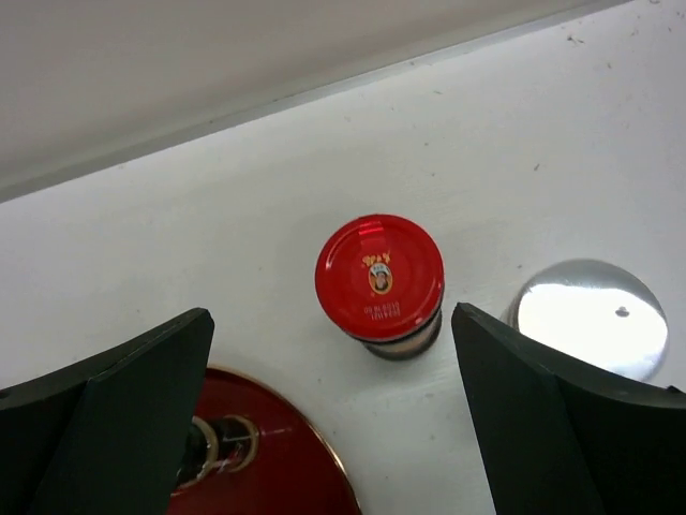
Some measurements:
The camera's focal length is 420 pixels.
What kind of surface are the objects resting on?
They are on a white, flat surface with some small specks of dirt on it.
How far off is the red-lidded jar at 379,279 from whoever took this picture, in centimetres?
about 21.1 cm
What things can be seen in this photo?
A jar with a red lid, a round shiny silver object, a dark red round item with a gold rim, and two dark gripper fingers.
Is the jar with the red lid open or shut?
Shut
